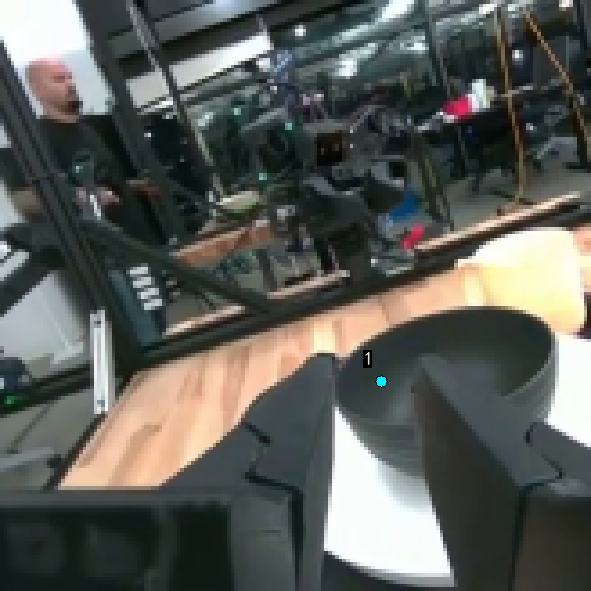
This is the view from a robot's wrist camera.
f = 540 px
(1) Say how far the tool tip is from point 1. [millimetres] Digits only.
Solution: 301
